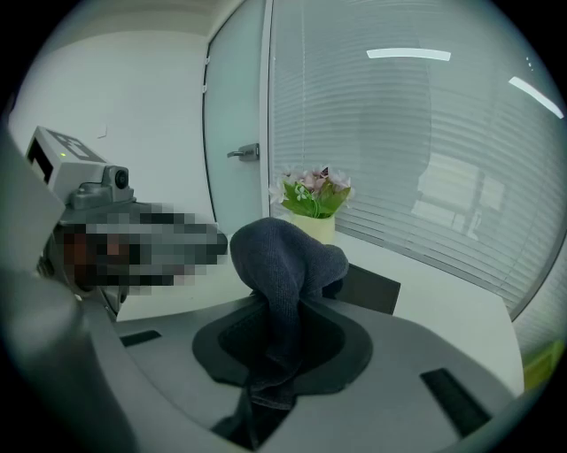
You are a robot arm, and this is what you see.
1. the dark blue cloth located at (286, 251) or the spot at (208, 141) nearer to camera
The dark blue cloth located at (286, 251)
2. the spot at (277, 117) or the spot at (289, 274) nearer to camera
The spot at (289, 274)
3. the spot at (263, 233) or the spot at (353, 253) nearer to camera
The spot at (263, 233)
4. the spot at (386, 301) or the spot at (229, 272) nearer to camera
The spot at (386, 301)
